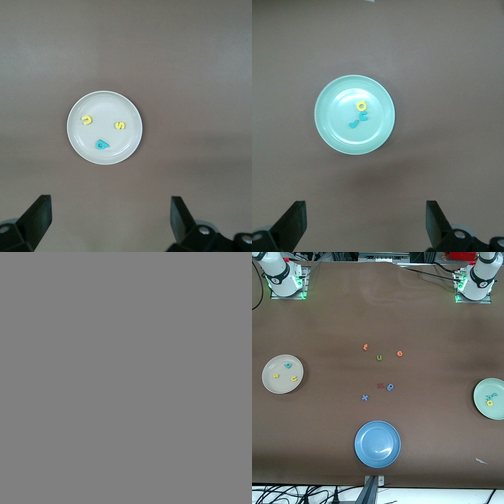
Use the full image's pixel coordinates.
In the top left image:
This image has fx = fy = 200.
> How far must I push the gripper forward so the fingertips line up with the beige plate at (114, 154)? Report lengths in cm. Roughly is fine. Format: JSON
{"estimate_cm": 40}
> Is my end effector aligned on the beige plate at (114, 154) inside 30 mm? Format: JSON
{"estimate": false}
